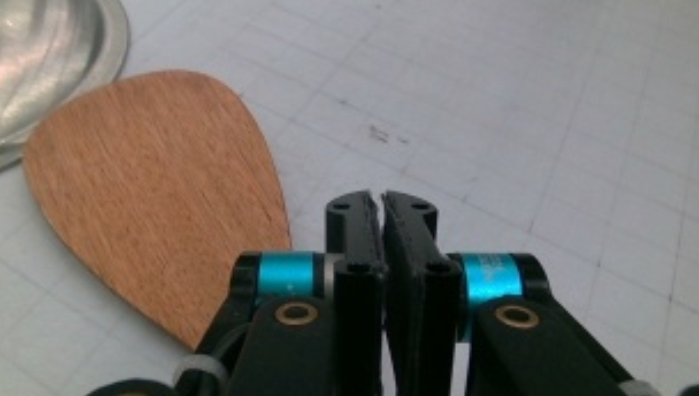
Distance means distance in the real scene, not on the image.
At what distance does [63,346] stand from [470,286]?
116 mm

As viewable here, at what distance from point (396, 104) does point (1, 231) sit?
0.482 feet

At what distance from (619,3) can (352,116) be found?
174 millimetres

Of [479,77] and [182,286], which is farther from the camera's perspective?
[479,77]

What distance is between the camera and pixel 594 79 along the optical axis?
228 mm

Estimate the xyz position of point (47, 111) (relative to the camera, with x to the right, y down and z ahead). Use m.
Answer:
(-0.110, -0.031, 0.177)

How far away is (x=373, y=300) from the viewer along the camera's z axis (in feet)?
0.236

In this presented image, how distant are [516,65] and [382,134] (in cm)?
7.8

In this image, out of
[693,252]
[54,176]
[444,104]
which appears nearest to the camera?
[54,176]

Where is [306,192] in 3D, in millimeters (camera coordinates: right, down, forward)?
(-15, -2, 173)

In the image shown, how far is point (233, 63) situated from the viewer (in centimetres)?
20.8

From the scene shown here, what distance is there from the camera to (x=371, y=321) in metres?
0.072

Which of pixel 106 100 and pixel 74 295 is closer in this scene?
pixel 74 295

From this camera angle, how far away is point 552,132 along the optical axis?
20.5 cm

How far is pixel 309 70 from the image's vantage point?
0.691 feet

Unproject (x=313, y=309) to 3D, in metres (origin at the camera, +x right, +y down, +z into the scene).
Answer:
(-0.005, 0.015, 0.066)

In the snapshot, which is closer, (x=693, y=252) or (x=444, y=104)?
(x=693, y=252)

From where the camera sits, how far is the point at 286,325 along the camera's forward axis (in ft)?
0.208

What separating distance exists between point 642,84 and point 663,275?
0.101 metres

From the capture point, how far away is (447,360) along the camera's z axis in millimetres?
73

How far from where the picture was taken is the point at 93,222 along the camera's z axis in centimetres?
14.8

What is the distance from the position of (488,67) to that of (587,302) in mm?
112

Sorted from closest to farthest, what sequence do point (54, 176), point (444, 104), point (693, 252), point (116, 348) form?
point (116, 348) < point (54, 176) < point (693, 252) < point (444, 104)
